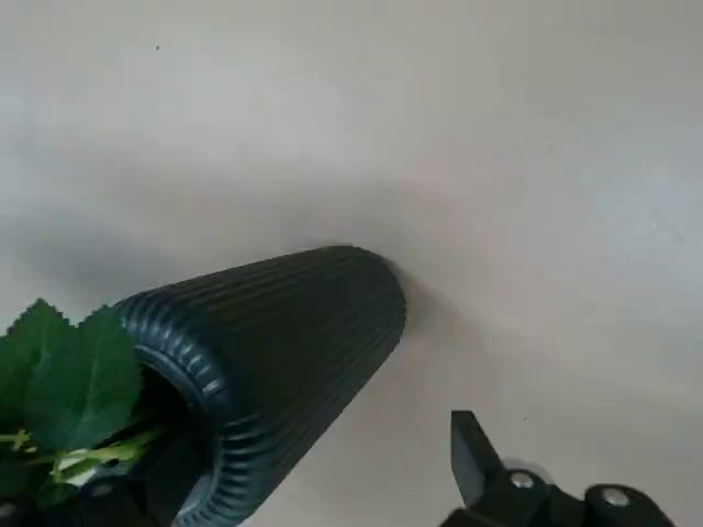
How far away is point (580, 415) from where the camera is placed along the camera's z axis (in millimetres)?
284

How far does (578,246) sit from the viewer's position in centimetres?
27.2

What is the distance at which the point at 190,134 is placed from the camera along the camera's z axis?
1.142 ft

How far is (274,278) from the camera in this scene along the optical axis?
0.200 m

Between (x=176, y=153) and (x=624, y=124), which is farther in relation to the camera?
(x=176, y=153)

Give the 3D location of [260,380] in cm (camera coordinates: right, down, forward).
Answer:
(-3.2, 4.0, 14.6)

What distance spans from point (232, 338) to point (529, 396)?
229 mm

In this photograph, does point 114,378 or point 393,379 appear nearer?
point 114,378

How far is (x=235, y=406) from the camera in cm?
13.6

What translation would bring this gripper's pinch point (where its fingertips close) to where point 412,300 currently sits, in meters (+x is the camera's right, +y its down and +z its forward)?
(0.052, -0.029, 0.154)

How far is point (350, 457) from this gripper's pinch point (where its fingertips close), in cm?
21.2

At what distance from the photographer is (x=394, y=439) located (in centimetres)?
32.8

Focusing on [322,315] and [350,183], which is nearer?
[322,315]

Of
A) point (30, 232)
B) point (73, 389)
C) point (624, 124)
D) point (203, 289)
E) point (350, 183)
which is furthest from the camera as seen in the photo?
point (30, 232)

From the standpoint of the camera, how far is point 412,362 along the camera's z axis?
0.316m

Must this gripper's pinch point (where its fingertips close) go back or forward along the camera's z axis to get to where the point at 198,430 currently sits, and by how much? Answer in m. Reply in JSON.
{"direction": "back", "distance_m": 0.019}

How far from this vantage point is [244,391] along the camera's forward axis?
0.457 ft

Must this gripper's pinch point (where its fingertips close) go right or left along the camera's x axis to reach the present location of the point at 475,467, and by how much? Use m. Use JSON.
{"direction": "right", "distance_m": 0.040}

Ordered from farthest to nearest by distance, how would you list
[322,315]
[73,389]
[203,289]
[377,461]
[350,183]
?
[377,461] → [350,183] → [322,315] → [203,289] → [73,389]

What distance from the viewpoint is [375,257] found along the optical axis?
30.5 cm

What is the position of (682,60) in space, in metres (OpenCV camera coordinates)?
(0.189, -0.118, 0.243)

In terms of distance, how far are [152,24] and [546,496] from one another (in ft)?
1.344

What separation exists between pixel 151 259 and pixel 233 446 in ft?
0.943

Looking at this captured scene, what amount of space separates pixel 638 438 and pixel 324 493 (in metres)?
0.237

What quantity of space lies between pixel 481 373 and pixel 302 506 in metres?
0.197

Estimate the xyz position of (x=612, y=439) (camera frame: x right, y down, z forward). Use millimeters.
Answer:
(172, 116, 280)

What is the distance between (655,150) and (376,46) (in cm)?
18.9
